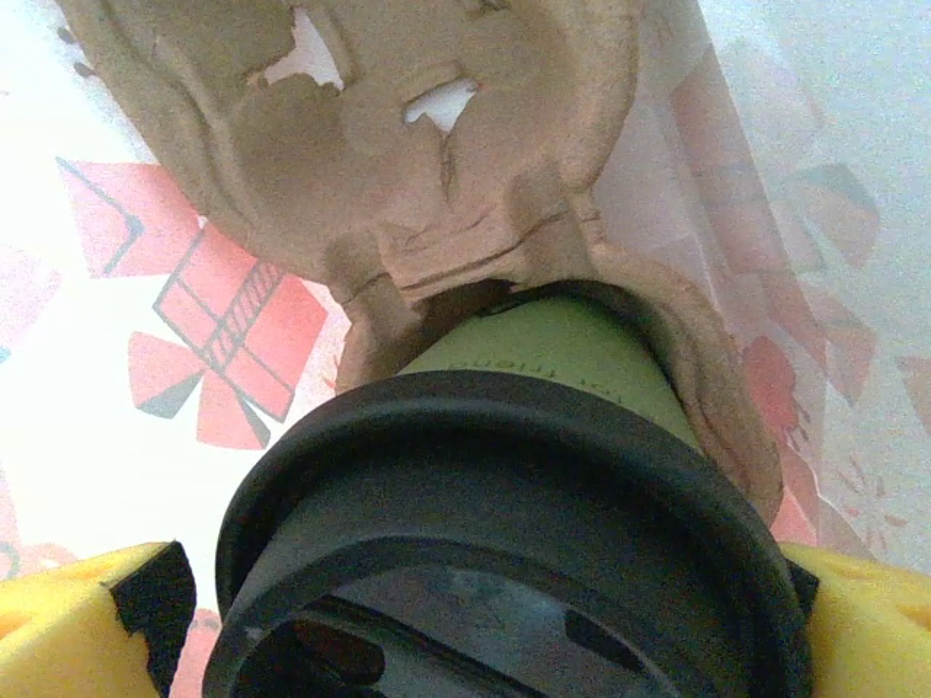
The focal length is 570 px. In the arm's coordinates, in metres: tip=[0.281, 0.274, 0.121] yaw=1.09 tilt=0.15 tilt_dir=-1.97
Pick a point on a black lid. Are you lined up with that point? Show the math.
Black lid: at (495, 540)
Where the gripper would land: (469, 571)
Gap right in the image ~ 0.005 m
Gap up in the image ~ 0.025 m
Image right, in the arm's axes = (cos(yaw), sin(yaw)) = (cos(1.09), sin(1.09)) = (0.462, 0.887)
Image up, in the arm's axes = (-sin(yaw), cos(yaw)) = (-0.887, 0.462)
Move = gap right * image right + gap up * image up = 0.005 * (0.462, 0.887) + 0.025 * (-0.887, 0.462) = (-0.020, 0.016) m
Goal = tip + move = (0.281, 0.274) + (-0.020, 0.016) = (0.261, 0.290) m
Length of the move = sqrt((-0.020)**2 + 0.016**2) = 0.026 m
Lined up (within 0.02 m)? 0.026 >= 0.02, so no
